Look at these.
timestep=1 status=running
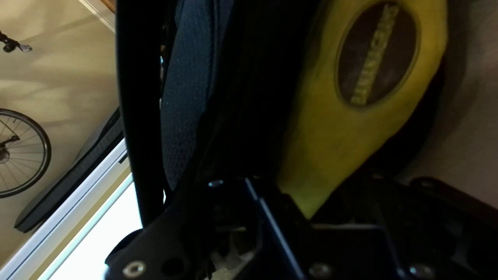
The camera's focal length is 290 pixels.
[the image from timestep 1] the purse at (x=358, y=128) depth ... 0.12 metres.
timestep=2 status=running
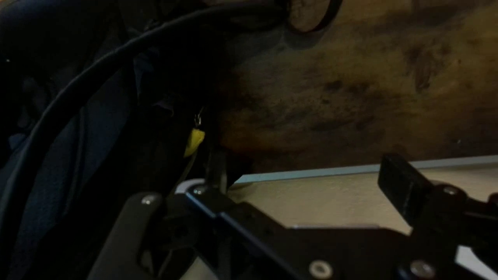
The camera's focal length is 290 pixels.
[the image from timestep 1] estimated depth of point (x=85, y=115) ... 2.25 metres.
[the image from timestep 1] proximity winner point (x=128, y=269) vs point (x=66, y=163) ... Point (x=128, y=269).
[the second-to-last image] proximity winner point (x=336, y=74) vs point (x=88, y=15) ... Point (x=336, y=74).
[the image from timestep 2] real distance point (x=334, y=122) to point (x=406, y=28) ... 0.14 metres.
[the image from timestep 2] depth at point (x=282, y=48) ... 0.38 metres.
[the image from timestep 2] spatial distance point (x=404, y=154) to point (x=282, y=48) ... 0.21 metres.
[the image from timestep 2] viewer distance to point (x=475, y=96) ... 0.34 metres.
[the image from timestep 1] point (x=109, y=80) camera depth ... 2.27 metres.
